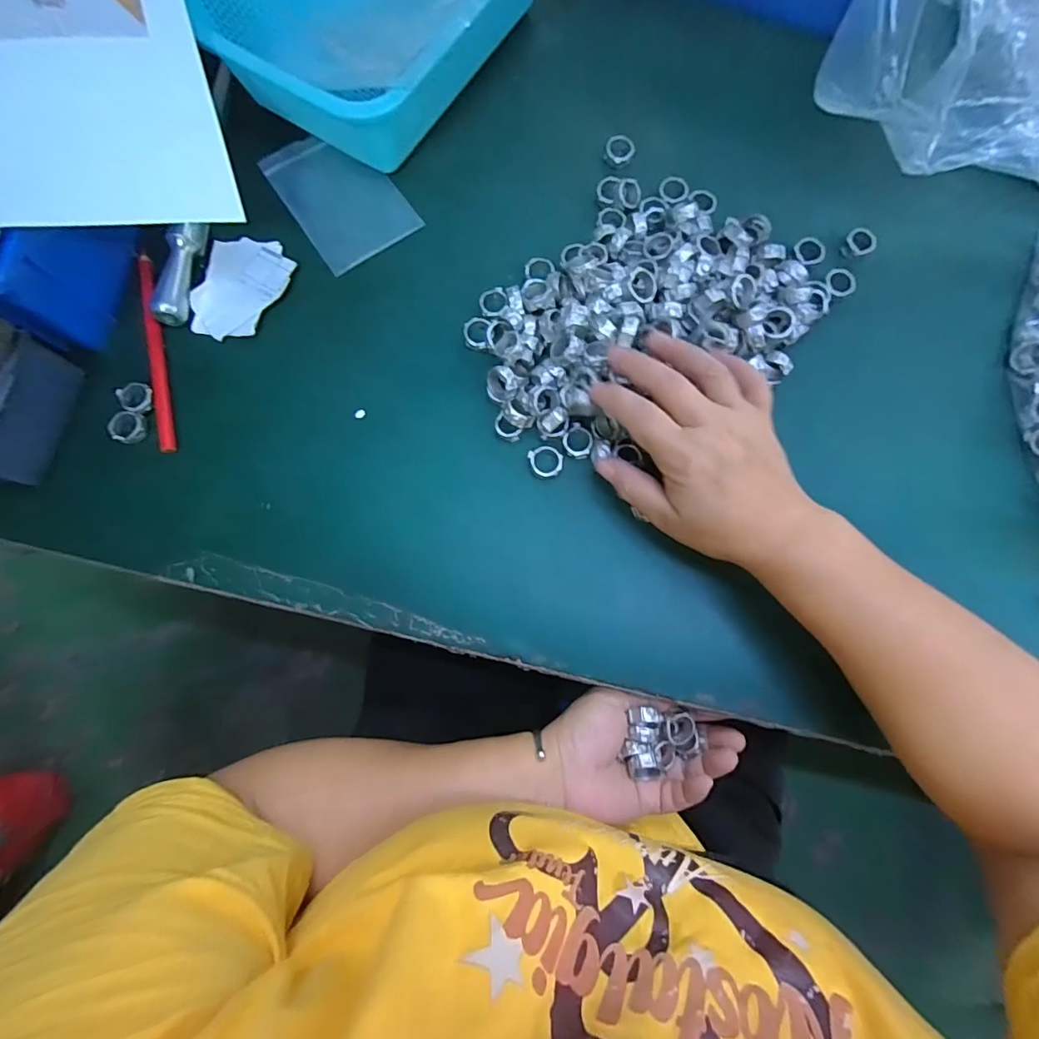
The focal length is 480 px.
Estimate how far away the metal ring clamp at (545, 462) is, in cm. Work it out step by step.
Edge pixels: (527, 459), (564, 459)
Real size across the line of sight ≈ 2.5 cm
Apparent size = 564 - 527 = 37 px
Depth = focal length · real size / apparent size = 480 · 2.5 / 37 = 32.4 cm
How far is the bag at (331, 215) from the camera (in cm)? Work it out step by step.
Edge pixels: (301, 140), (380, 253)
Real size across the line of sight ≈ 10.9 cm
Apparent size = √((380 - 301)² + (253 - 140)²) = 138 px
Depth = focal length · real size / apparent size = 480 · 10.9 / 138 = 37.9 cm
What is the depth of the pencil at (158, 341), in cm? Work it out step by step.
Edge pixels: (145, 253), (168, 453)
Real size across the line of sight ≈ 14.3 cm
Apparent size = √((168 - 145)² + (453 - 253)²) = 201 px
Depth = focal length · real size / apparent size = 480 · 14.3 / 201 = 34.1 cm
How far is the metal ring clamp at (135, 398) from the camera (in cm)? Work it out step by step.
Edge pixels: (114, 395), (152, 395)
Real size across the line of sight ≈ 2.6 cm
Apparent size = 152 - 114 = 38 px
Depth = focal length · real size / apparent size = 480 · 2.6 / 38 = 32.8 cm
